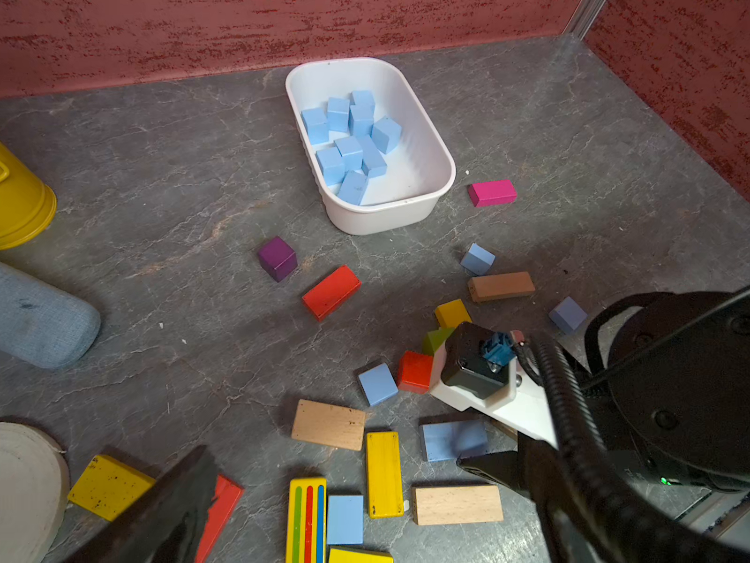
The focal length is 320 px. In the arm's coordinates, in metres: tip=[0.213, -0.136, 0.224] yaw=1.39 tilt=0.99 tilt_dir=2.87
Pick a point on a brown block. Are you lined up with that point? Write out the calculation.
Brown block: pixel (502, 285)
Where the gripper would land, going straight down: (340, 465)
Offset right in the image: about 0.181 m
Offset up in the image: about 0.172 m
Image right, in the arm's axes = (cos(yaw), sin(yaw)) = (cos(1.39), sin(1.39)) = (0.180, 0.984)
Image up, in the arm's axes = (-sin(yaw), cos(yaw)) = (-0.984, 0.180)
Move = offset right * image right + offset up * image up = 0.181 * (0.180, 0.984) + 0.172 * (-0.984, 0.180) = (-0.137, 0.209) m
Target = tip + move = (0.213, -0.136) + (-0.137, 0.209) = (0.076, 0.073) m
Distance to move = sqrt((-0.137)^2 + 0.209^2) = 0.250 m
Lined up (within 0.02 m)? 0.250 >= 0.02, so no
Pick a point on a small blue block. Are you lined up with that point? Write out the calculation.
Small blue block: pixel (477, 259)
Where the gripper would land, going straight down: (340, 465)
Offset right in the image: about 0.152 m
Offset up in the image: about 0.198 m
Image right, in the arm's axes = (cos(yaw), sin(yaw)) = (cos(1.39), sin(1.39)) = (0.180, 0.984)
Image up, in the arm's axes = (-sin(yaw), cos(yaw)) = (-0.984, 0.180)
Move = offset right * image right + offset up * image up = 0.152 * (0.180, 0.984) + 0.198 * (-0.984, 0.180) = (-0.167, 0.185) m
Target = tip + move = (0.213, -0.136) + (-0.167, 0.185) = (0.046, 0.049) m
Distance to move = sqrt((-0.167)^2 + 0.185^2) = 0.249 m
Lined up (within 0.02 m)? 0.249 >= 0.02, so no
